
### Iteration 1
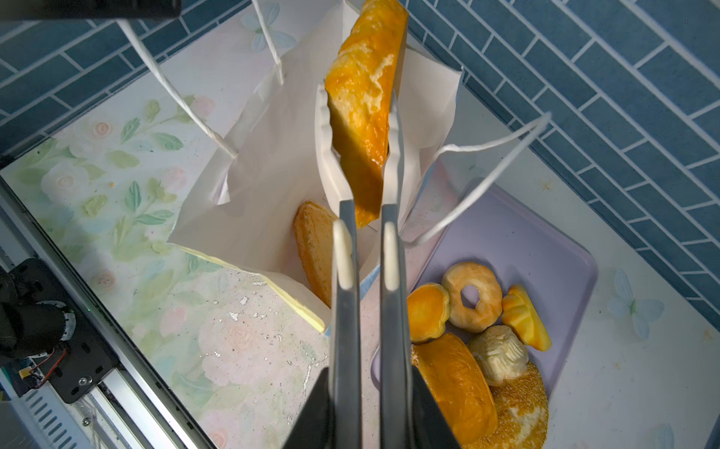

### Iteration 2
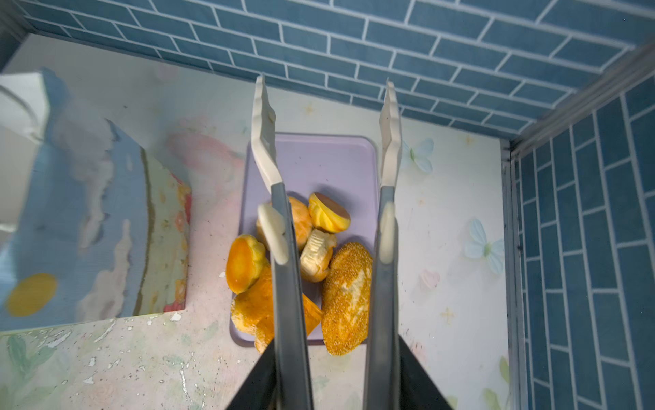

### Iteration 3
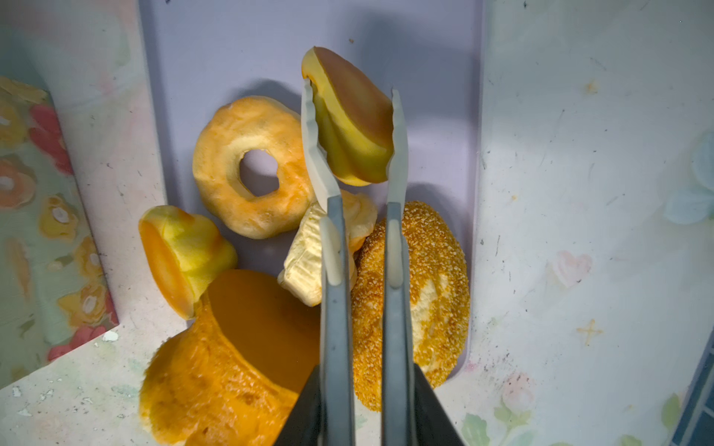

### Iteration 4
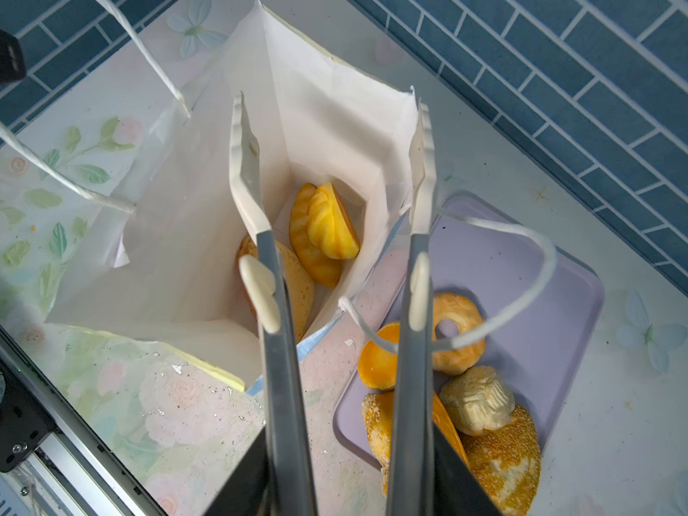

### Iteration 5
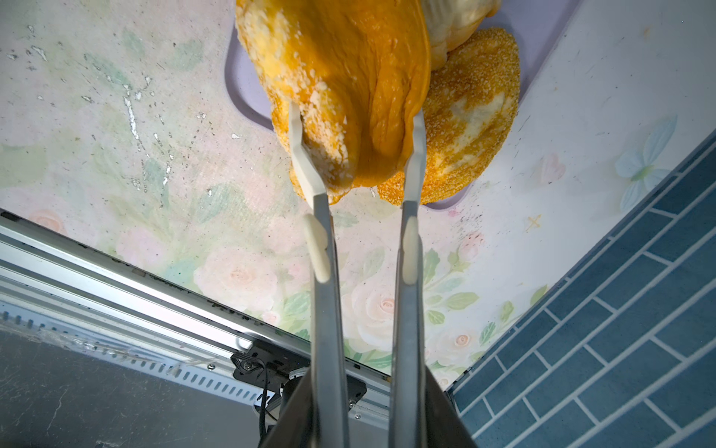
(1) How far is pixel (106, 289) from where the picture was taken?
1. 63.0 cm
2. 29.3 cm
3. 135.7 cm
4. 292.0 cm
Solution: 2
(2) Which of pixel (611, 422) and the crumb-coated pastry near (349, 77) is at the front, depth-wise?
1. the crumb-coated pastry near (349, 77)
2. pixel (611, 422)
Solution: 1
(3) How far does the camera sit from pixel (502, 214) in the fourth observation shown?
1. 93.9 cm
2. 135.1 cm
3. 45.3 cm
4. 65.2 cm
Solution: 3
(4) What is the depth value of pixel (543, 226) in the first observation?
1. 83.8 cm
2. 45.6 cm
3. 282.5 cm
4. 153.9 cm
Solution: 2
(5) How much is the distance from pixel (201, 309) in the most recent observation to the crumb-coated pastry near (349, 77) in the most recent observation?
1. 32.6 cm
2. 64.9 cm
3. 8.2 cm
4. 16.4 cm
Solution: 1
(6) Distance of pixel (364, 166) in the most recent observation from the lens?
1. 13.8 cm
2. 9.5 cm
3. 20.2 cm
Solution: 1
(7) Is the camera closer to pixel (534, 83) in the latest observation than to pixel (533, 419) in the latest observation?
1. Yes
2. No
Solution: 1
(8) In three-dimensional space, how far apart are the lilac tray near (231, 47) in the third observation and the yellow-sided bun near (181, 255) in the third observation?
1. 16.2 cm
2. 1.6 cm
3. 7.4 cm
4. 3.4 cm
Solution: 1
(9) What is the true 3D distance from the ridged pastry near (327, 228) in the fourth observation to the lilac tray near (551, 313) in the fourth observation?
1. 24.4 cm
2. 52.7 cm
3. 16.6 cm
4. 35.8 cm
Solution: 4
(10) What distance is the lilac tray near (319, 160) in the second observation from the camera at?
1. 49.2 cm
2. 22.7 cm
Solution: 1
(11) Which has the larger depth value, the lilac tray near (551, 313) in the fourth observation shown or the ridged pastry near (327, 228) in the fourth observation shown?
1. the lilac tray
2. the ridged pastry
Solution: 1
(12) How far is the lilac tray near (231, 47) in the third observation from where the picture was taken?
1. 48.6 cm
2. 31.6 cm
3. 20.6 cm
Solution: 3
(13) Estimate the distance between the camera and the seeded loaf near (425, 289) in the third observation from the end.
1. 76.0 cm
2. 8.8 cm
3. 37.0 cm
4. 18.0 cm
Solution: 4
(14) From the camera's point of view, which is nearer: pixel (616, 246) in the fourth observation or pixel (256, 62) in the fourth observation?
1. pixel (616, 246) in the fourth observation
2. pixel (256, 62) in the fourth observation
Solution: 2
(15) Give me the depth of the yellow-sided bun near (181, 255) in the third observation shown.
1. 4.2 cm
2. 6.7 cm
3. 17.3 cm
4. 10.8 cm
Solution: 3
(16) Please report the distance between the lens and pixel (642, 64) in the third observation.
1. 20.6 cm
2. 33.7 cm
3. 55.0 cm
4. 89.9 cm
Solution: 1
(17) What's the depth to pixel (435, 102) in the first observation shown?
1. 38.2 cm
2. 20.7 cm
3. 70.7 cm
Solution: 2
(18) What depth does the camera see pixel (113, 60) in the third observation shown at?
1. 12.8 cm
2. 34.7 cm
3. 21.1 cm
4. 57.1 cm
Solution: 3
